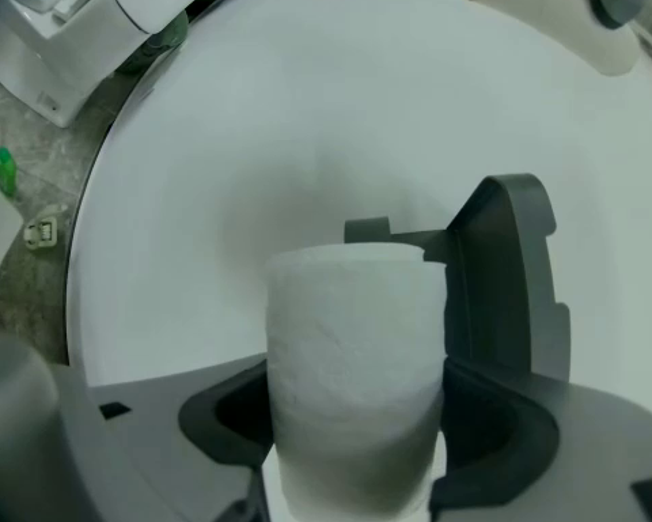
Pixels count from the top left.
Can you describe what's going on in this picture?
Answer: A dark gripper is holding an upright white roll, which looks like paper towel or tissue, above a smooth, rounded white surface. Pale grey and white machine-like parts show around the edges. On the left there is a strip of grey floor with a few small items on it, including something bright green.
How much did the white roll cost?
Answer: I can't tell its price from the photo.
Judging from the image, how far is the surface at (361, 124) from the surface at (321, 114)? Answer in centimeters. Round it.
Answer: 6 centimeters
